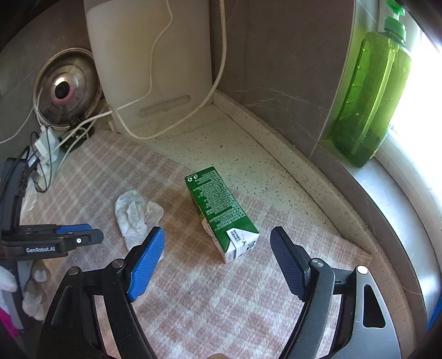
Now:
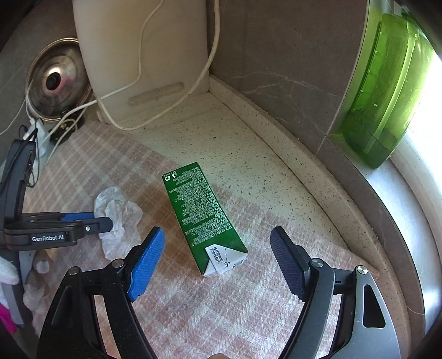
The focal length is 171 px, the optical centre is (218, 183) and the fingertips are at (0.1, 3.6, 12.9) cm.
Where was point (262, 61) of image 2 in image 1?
[262, 78]
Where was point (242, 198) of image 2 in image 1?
[249, 197]
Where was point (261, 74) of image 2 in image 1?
[261, 89]
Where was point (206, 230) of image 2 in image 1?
[226, 217]
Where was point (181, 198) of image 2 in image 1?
[203, 195]
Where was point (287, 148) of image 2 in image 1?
[284, 154]
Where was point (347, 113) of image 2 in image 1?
[335, 121]
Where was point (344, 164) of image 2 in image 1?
[333, 164]
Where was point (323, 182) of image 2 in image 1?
[316, 181]
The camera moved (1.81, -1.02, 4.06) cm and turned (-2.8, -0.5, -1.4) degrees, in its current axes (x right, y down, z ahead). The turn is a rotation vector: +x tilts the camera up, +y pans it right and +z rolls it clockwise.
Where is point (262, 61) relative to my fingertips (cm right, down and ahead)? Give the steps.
Same point in image 1: (262, 78)
Lens distortion: too large to triangulate
Depth ≈ 21.5 cm
Right of the camera ≈ 7.1 cm
Down from the camera ≈ -19.5 cm
From the fingertips = (right, down, depth) − fingertips = (7.1, -19.5, 21.5) − (0.1, 3.6, 12.9) = (7.0, -23.1, 8.6) cm
Between the fingers? no
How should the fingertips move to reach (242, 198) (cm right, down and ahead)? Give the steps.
Same point in image 1: (249, 197)
Lens distortion: small
With the camera's turn undone = (249, 197) rotated by (2.8, 0.5, 1.4) degrees = (250, 189)
Parallax in y = 189 − 198 = -9 px, too small to triangulate
Depth ≈ 21.6 cm
Right of the camera = (x − centre x) × depth ÷ focal length = (242 − 218) × 21.6 ÷ 171 = 3.0 cm
Down from the camera = (y − centre y) × depth ÷ focal length = (198 − 183) × 21.6 ÷ 171 = 1.9 cm
From the fingertips = (right, down, depth) − fingertips = (3.0, 1.9, 21.6) − (0.1, 3.6, 12.9) = (2.9, -1.7, 8.7) cm
Between the fingers? no
